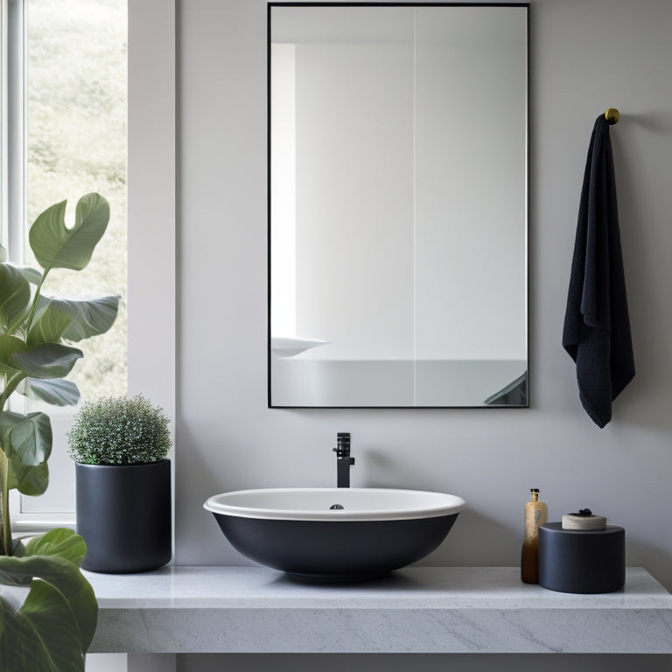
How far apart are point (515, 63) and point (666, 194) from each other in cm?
54

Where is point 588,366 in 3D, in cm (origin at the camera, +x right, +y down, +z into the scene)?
(65, 8, 203)

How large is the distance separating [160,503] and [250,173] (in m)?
0.91

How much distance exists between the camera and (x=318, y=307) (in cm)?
215

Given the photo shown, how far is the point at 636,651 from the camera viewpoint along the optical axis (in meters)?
1.73

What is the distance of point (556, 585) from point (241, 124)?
56.6 inches

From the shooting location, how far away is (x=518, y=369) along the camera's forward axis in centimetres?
213

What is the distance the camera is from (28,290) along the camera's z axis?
1825mm

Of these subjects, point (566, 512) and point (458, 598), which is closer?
point (458, 598)

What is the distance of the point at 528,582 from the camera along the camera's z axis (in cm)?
193

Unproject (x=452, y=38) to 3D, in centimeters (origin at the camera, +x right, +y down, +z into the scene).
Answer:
(32, -81, 214)

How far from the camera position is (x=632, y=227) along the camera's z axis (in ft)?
7.01

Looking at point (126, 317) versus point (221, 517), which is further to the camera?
point (126, 317)

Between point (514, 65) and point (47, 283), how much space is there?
149 cm

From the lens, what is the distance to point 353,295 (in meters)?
2.15

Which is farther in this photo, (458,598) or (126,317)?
(126,317)

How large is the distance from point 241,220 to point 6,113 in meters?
0.83

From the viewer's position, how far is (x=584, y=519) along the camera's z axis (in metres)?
1.85

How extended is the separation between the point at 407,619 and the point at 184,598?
1.65 ft

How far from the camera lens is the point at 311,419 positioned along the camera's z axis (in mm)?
2152

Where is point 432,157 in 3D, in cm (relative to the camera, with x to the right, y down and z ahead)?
(26, -49, 215)
